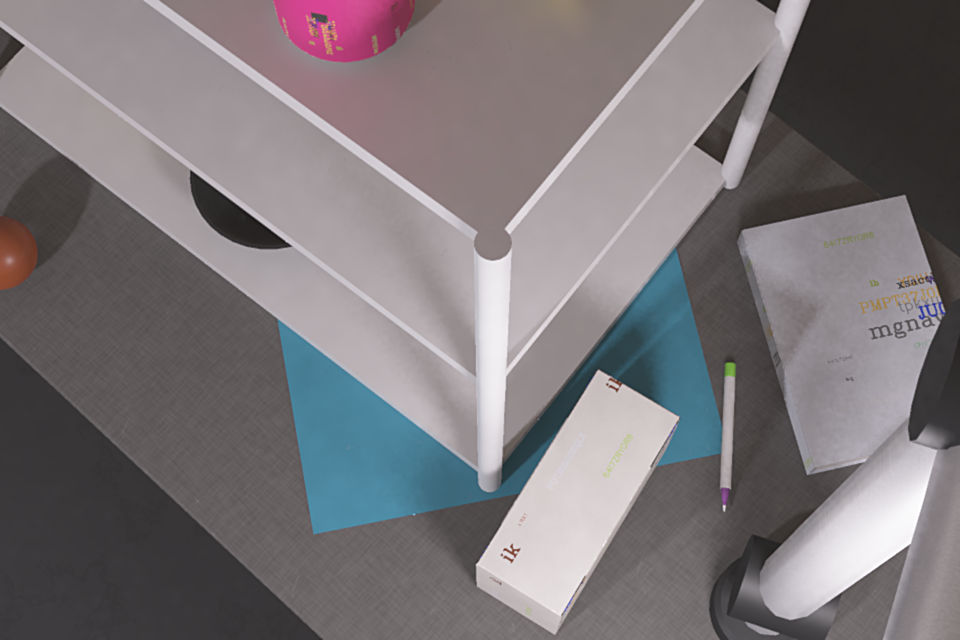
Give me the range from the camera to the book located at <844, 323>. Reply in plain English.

Approximately 117.8 cm.

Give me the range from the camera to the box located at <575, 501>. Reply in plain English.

Approximately 105.9 cm.

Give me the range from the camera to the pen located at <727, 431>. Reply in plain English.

Approximately 116.9 cm.

